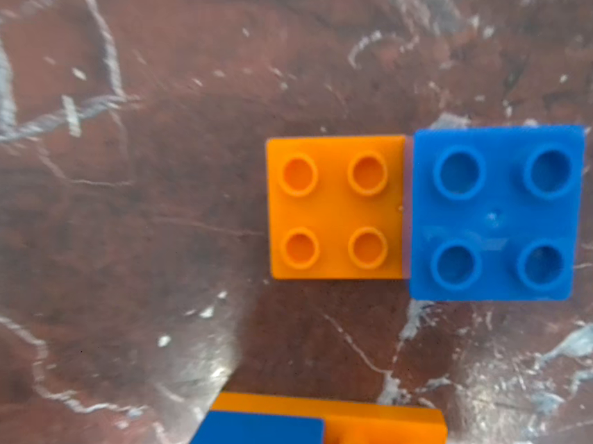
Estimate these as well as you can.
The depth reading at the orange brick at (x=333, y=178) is 4.3 inches.
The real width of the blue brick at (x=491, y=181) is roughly 1.3 inches.
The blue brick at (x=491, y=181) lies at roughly 3.5 inches from the camera.
